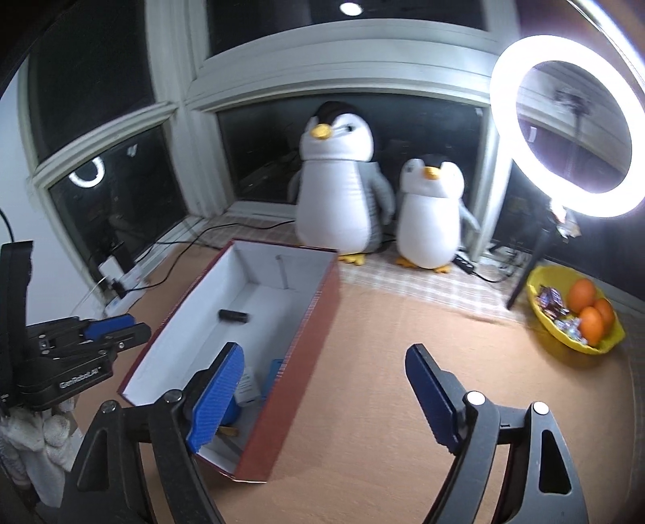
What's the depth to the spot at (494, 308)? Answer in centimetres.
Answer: Looks like 37.0cm.
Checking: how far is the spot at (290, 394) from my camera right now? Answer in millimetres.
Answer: It's about 253mm away.
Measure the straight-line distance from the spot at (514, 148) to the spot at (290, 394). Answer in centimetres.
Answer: approx 46.0cm
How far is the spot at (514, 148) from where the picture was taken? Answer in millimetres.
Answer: Roughly 252mm.
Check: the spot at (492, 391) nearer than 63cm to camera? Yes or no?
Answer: yes
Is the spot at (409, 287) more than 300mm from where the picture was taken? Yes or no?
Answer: yes
